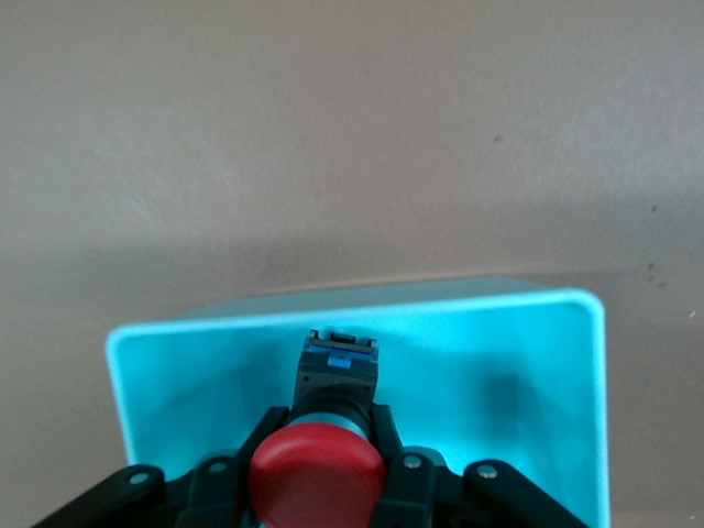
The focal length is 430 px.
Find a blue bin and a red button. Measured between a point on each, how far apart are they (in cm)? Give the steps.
Blue bin: pixel (492, 363), depth ~ 18.2 cm
Red button: pixel (316, 473), depth ~ 10.8 cm
Difference across the image ~ 6.9 cm
Depth difference = 18.2 - 10.8 = 7.4 cm
Total distance = sqrt(difference across the image**2 + depth difference**2) = sqrt(6.9**2 + 7.4**2) = 10.1 cm
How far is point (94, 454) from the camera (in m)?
0.215
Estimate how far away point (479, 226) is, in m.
0.177
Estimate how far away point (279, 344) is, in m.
0.191
